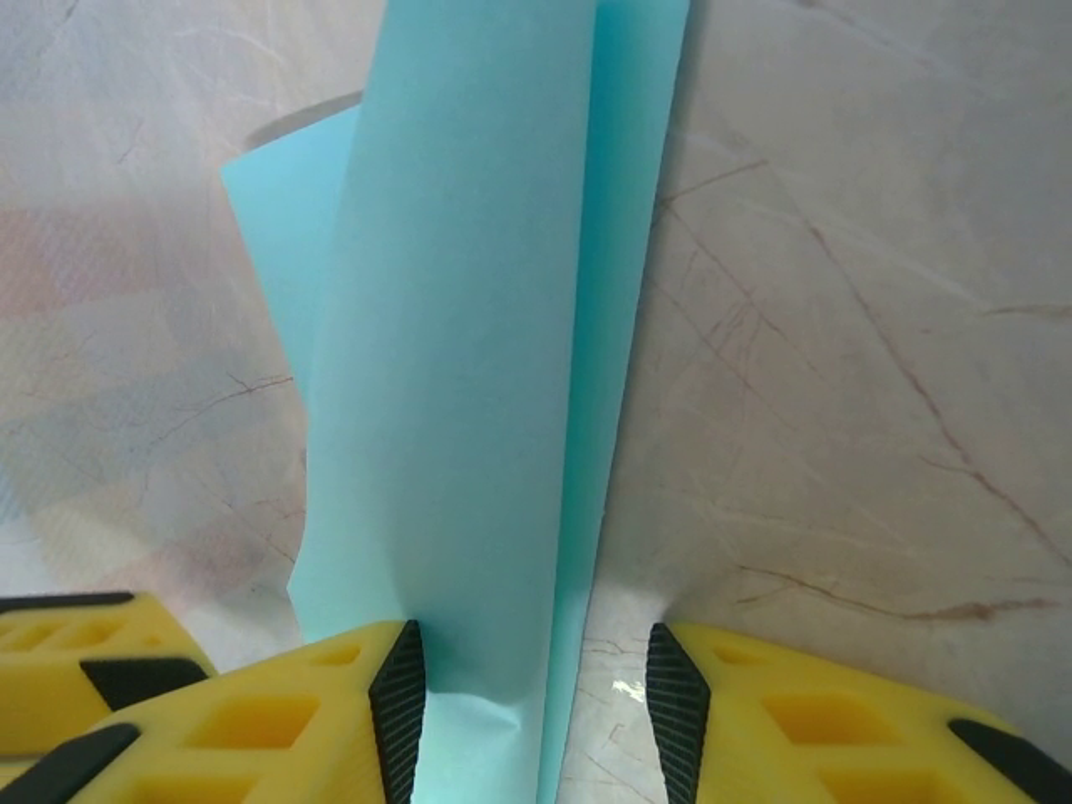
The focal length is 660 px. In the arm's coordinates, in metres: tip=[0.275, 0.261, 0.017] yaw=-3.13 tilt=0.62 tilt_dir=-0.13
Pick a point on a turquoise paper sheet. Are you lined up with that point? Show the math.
Turquoise paper sheet: at (463, 402)
Going straight down, the gripper lands at: (569, 620)
Error right in the image ≈ -0.017 m
Error up in the image ≈ 0.032 m
Image right, in the arm's axes = (cos(yaw), sin(yaw)) = (cos(-3.13), sin(-3.13)) = (-1.000, -0.012)
Image up, in the arm's axes = (-sin(yaw), cos(yaw)) = (0.012, -1.000)
Move = error right × image right + error up × image up = -0.017 × (-1.000, -0.012) + 0.032 × (0.012, -1.000) = (0.017, -0.032) m
New position = tip + move = (0.275, 0.261) + (0.017, -0.032) = (0.292, 0.229) m
Length of the move = √(0.017² + (-0.032)²) = 0.036 m
Lined up (within 0.02 m)? 0.036 ≥ 0.02, so no
